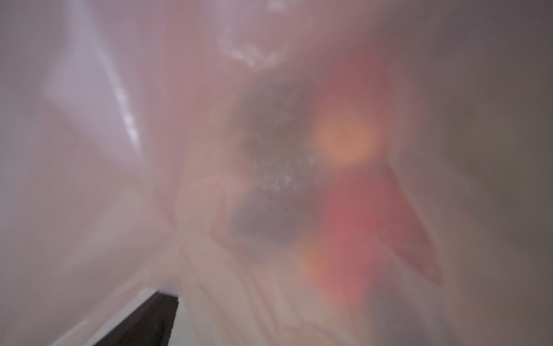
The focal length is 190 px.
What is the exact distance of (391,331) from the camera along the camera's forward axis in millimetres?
74

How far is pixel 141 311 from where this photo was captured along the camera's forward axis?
0.241 feet

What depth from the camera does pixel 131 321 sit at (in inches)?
2.71

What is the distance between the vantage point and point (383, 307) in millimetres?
78

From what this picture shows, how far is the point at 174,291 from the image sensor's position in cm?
19.3

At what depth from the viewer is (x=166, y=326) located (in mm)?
83

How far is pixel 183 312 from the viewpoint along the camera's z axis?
7.20 inches
